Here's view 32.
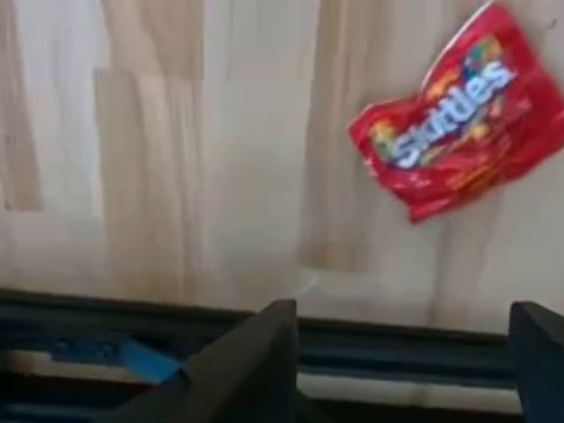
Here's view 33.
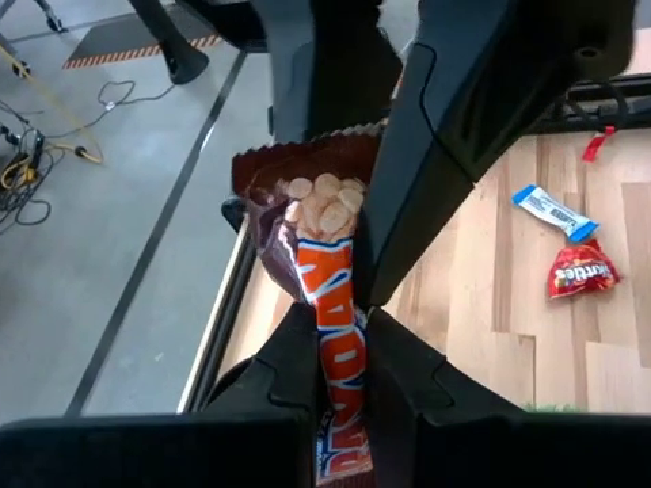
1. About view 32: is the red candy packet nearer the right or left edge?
right
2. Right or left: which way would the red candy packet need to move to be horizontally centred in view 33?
left
